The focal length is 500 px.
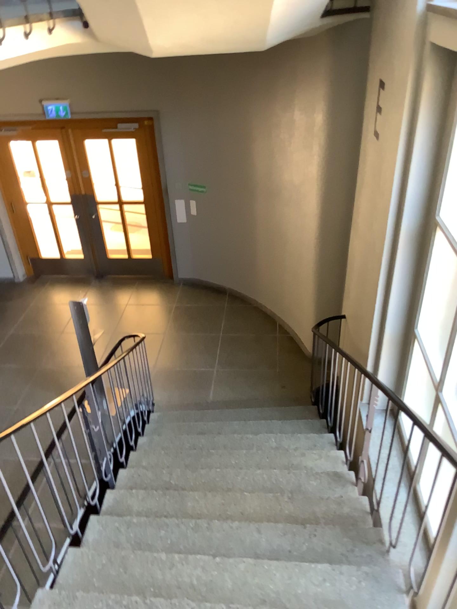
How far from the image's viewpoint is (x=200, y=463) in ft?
11.8

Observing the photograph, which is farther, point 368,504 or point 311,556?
point 368,504

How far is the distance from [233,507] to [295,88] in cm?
380

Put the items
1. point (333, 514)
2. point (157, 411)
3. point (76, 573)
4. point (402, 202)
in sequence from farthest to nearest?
point (157, 411)
point (402, 202)
point (333, 514)
point (76, 573)

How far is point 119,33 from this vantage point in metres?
3.41

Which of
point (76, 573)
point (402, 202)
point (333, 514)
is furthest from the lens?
point (402, 202)

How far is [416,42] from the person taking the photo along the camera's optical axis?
2.71 m

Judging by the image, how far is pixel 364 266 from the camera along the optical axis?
3871 mm

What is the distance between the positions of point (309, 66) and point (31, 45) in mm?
2381

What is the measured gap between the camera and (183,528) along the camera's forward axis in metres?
2.71

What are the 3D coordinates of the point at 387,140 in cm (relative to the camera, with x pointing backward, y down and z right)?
(-341, -107, 109)

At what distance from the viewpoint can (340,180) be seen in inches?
185

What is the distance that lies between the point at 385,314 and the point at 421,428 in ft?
5.65

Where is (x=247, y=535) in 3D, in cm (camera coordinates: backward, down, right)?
(-263, 124, 10)

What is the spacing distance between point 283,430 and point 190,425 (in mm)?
805

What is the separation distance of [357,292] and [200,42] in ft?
7.19

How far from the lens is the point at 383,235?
3.48 metres

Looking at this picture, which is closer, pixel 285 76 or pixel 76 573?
pixel 76 573

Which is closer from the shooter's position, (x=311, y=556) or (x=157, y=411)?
(x=311, y=556)

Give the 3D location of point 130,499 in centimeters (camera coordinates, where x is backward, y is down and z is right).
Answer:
(-309, 124, -59)

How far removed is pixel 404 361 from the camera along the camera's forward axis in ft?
12.1

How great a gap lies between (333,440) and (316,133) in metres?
2.79

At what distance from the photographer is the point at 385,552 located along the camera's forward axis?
2469 mm
